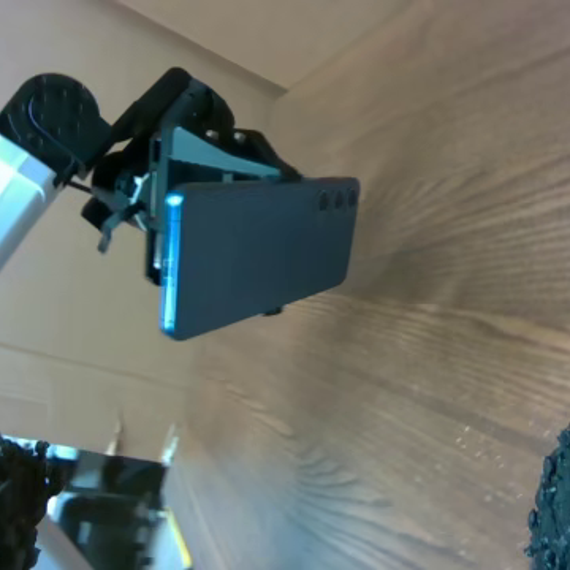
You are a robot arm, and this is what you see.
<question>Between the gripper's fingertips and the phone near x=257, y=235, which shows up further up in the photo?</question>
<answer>The phone near x=257, y=235 is further up in the photo.</answer>
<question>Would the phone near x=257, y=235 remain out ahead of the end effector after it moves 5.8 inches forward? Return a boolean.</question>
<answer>true</answer>
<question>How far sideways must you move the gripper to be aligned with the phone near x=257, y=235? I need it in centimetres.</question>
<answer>For the phone near x=257, y=235: 2.2 centimetres to the left.</answer>
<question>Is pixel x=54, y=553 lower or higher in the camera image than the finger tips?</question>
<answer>In the camera image, pixel x=54, y=553 appears lower than the finger tips.</answer>
